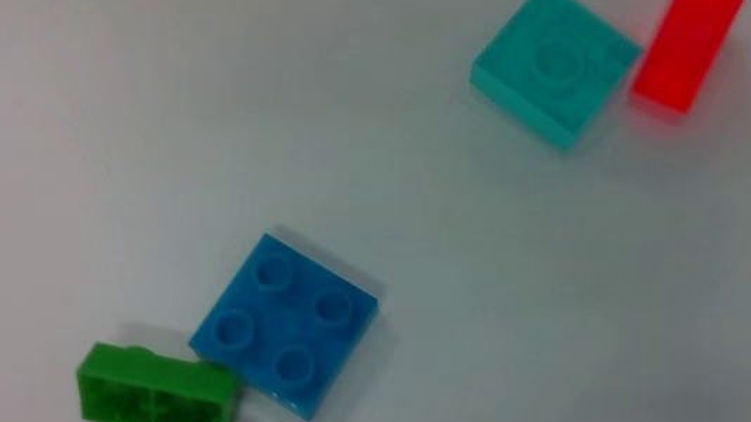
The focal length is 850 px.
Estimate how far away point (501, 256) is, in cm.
20.8
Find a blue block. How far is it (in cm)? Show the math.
Pixel: (287, 324)
Endpoints: (226, 289), (344, 361)
Size in pixels = √((344 - 226)² + (361 - 289)²) = 138 px
Real size ≈ 3.1 cm
Distance = focal length · real size / size in pixels = 850 · 3.1 / 138 = 19.1 cm
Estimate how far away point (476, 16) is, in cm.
22.7
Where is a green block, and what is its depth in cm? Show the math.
Pixel: (134, 388)
Endpoints: (77, 376), (235, 410)
Size in pixels = √((235 - 77)² + (410 - 376)²) = 162 px
Real size ≈ 3.2 cm
Distance = focal length · real size / size in pixels = 850 · 3.2 / 162 = 16.8 cm
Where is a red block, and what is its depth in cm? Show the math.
Pixel: (706, 4)
Endpoints: (659, 28), (715, 54)
Size in pixels = √((715 - 659)² + (54 - 28)²) = 62 px
Real size ≈ 1.5 cm
Distance = focal length · real size / size in pixels = 850 · 1.5 / 62 = 20.6 cm
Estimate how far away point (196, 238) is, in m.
0.203
